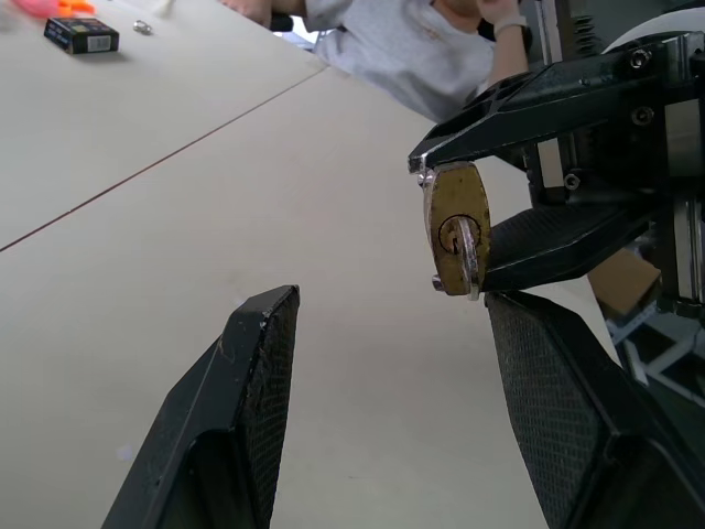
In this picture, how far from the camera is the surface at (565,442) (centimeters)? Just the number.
6.4
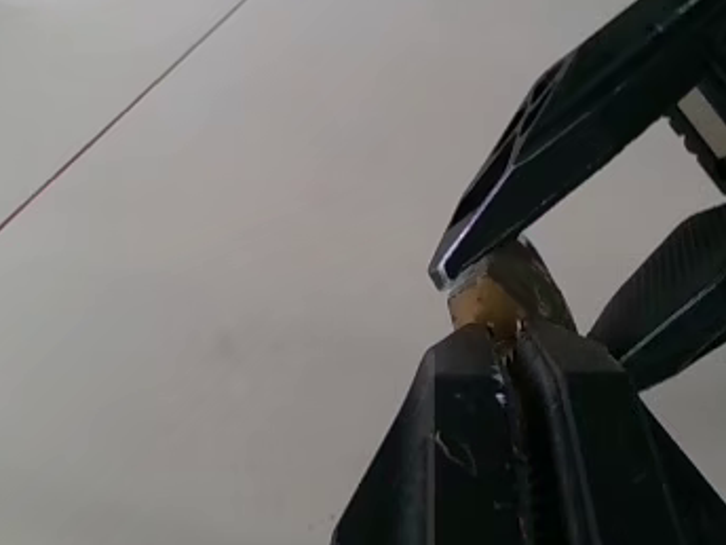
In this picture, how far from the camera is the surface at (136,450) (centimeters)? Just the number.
23.1
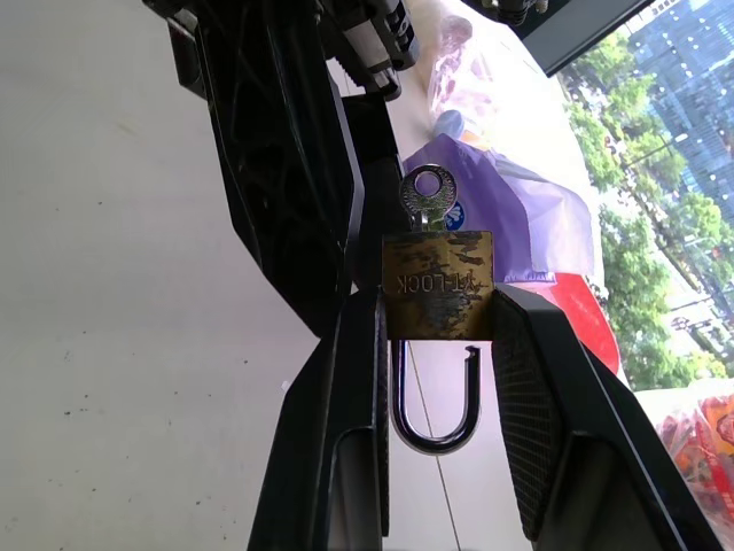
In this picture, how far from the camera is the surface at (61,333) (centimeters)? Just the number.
16.5
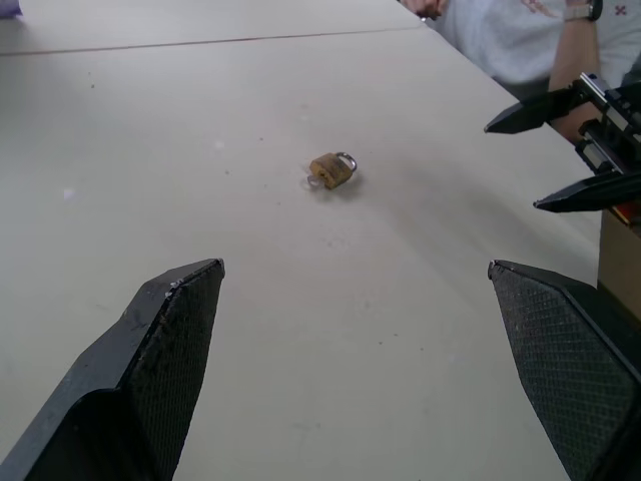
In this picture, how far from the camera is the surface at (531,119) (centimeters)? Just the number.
29.2
